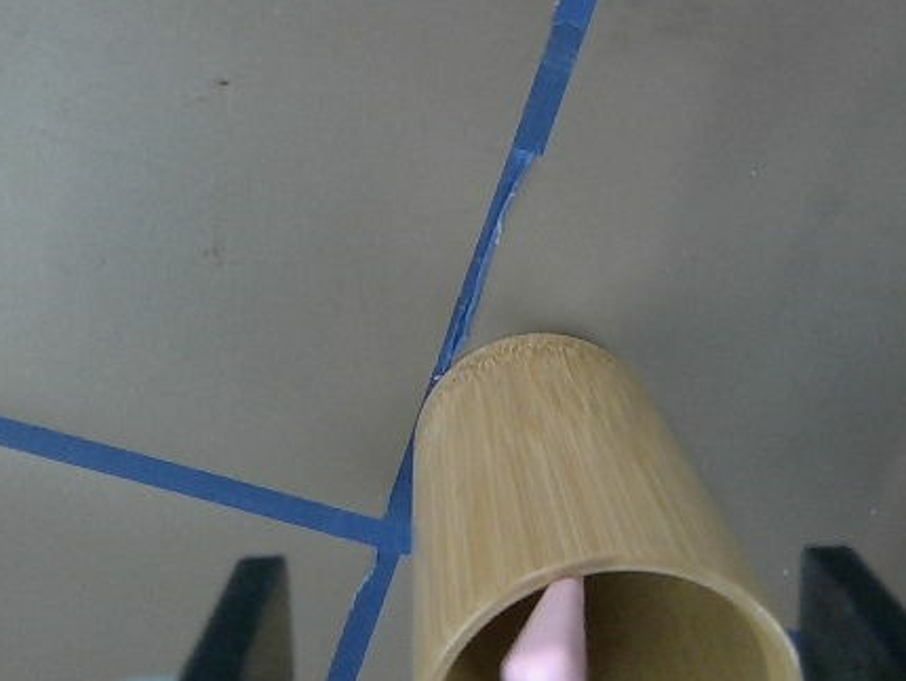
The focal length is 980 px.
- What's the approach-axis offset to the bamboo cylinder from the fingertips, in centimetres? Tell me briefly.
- Something like 6.6 cm.
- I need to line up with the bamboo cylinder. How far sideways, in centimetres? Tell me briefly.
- Just about 0.8 cm right.
